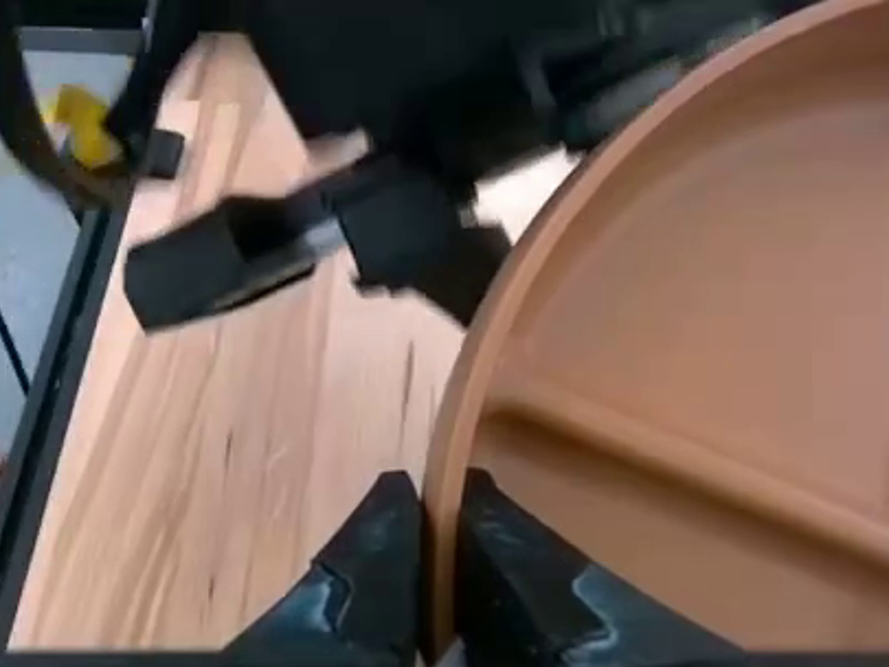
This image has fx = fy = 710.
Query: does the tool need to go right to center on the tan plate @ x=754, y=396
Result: Yes
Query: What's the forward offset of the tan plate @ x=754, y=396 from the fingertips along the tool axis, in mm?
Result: 19 millimetres
